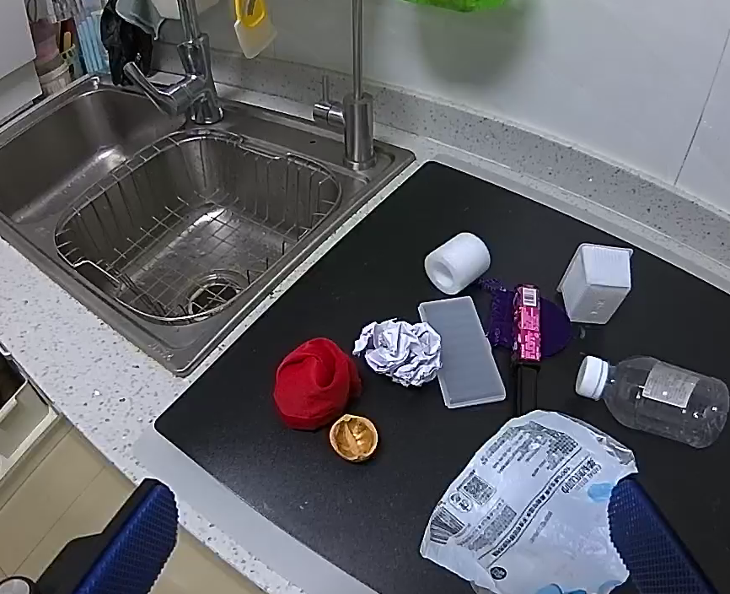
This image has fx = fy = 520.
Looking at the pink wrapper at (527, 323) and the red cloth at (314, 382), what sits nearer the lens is the red cloth.
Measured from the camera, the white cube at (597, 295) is 414 millimetres away.
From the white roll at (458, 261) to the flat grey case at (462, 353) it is 83 millimetres.
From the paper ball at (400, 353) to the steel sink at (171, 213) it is 510 millimetres.
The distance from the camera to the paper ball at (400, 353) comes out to 389 millimetres.
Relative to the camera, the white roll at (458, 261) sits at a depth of 455 millimetres.
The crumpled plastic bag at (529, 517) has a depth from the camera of 298 millimetres.
